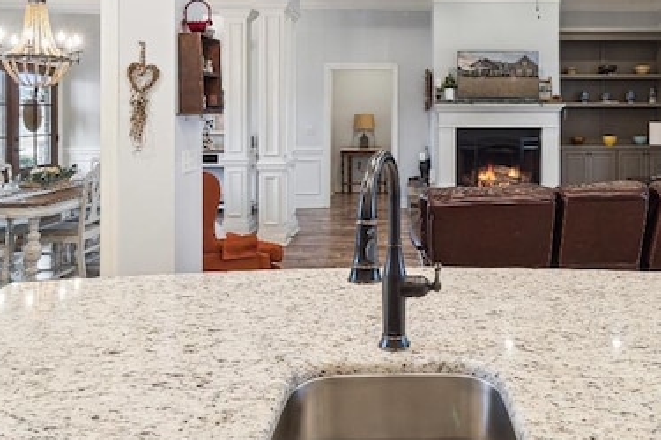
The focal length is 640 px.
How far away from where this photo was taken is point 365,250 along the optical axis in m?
1.18

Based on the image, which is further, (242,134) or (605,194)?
(242,134)

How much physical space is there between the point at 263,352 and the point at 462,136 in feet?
23.6

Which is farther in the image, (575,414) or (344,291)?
(344,291)

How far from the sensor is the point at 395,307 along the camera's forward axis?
114 centimetres

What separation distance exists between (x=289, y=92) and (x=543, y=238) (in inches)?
165

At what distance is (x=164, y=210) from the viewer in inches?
131

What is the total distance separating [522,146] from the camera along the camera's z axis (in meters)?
7.91

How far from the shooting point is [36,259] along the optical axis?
459cm

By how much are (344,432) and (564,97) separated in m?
8.17

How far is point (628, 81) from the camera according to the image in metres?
8.30

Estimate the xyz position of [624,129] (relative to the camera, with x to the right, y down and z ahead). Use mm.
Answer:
(4083, -1250, 8381)

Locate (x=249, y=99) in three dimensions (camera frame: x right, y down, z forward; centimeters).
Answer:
(-96, -145, 763)

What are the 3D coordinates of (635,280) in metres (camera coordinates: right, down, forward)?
(0.80, 0.16, 1.61)

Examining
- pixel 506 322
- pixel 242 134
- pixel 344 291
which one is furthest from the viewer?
pixel 242 134

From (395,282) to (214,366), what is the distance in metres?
0.33

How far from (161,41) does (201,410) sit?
8.65 ft

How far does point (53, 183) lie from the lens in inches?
203

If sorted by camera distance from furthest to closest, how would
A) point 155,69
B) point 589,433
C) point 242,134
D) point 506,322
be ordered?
point 242,134 > point 155,69 > point 506,322 > point 589,433

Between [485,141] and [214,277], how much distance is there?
675 cm

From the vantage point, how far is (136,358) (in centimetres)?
117

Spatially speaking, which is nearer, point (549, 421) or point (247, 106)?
point (549, 421)

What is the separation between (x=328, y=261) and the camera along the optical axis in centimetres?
594
